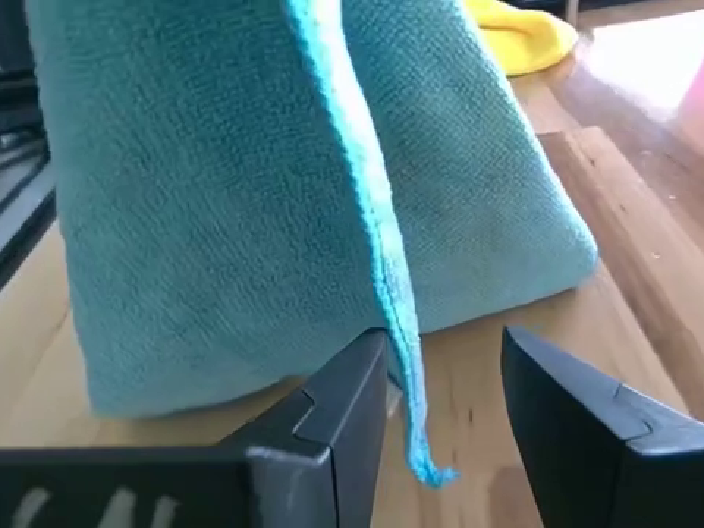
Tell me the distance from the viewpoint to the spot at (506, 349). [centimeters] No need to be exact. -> 10 cm
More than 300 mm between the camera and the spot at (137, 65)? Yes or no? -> No
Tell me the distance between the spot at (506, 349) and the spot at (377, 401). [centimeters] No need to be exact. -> 3 cm
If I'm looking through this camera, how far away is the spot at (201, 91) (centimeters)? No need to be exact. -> 12 cm
